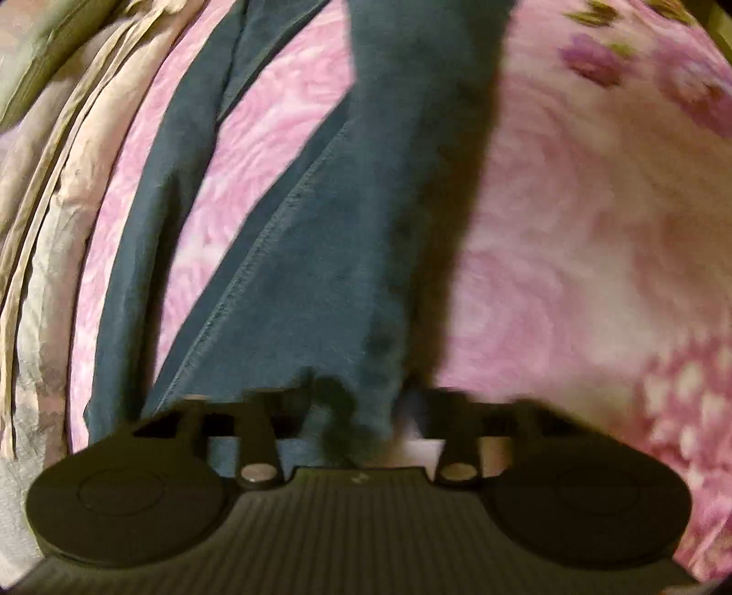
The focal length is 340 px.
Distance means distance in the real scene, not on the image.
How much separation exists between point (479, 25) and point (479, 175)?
0.385ft

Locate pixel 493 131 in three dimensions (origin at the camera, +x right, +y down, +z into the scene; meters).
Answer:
(0.067, -0.088, 0.155)

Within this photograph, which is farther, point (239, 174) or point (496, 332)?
point (239, 174)

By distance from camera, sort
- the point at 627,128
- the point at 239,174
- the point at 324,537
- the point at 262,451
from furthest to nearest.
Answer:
the point at 239,174 → the point at 627,128 → the point at 262,451 → the point at 324,537

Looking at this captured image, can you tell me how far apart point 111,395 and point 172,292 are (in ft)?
0.36

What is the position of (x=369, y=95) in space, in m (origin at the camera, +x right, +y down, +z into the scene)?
(0.002, -0.114, 0.167)

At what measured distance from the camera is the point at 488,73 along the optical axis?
0.519ft

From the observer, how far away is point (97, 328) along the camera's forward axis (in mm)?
308

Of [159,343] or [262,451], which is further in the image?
[159,343]

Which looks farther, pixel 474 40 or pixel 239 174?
pixel 239 174

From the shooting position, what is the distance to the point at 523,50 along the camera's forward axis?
0.15m

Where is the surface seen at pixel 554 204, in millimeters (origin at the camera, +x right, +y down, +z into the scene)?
(88, -44, 137)

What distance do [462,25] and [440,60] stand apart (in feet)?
0.13

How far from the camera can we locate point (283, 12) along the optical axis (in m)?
0.27

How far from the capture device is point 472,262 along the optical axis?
15.2cm

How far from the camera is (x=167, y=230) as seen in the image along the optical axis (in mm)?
258

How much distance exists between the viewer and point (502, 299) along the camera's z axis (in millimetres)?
143

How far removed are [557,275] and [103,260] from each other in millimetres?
457

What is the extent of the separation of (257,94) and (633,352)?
0.34m

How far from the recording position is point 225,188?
247 mm

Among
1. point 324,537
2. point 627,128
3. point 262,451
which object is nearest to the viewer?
point 324,537

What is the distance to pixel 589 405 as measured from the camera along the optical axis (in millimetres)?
115

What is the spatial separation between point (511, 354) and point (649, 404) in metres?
0.07
